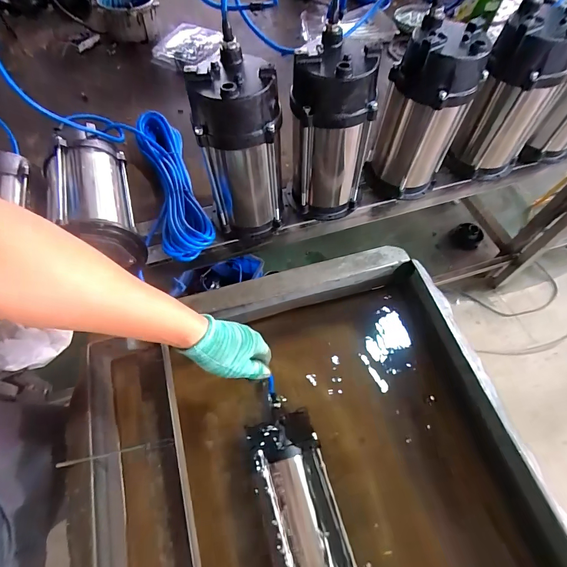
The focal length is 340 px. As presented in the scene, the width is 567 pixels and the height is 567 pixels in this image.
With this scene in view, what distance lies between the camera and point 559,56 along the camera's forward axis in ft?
1.599

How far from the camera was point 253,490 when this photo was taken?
497 millimetres

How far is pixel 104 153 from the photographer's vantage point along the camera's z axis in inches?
21.91

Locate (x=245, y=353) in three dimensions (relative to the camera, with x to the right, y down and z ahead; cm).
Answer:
(-4.9, 9.0, 43.9)

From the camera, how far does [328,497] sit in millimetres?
516

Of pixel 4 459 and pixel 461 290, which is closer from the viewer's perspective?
pixel 4 459

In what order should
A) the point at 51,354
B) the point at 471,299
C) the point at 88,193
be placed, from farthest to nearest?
the point at 471,299
the point at 51,354
the point at 88,193

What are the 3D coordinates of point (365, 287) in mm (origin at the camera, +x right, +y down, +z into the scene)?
(155, 8, 641)

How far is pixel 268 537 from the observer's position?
0.470 meters

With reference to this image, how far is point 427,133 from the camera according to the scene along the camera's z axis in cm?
54.0

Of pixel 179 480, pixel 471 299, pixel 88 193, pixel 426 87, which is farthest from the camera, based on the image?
pixel 471 299

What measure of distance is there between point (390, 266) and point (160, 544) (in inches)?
20.22

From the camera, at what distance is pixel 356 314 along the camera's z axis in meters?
0.703

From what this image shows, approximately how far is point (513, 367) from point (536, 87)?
1047mm

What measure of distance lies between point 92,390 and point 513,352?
4.521 ft

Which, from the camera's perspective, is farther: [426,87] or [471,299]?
[471,299]

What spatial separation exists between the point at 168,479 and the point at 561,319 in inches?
59.33

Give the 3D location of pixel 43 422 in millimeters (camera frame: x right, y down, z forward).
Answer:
(-362, 208, 512)

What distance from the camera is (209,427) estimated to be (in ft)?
1.872

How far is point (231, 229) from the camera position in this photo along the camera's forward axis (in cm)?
59.7

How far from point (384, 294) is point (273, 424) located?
317 millimetres

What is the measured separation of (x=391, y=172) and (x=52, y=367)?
49.81 inches
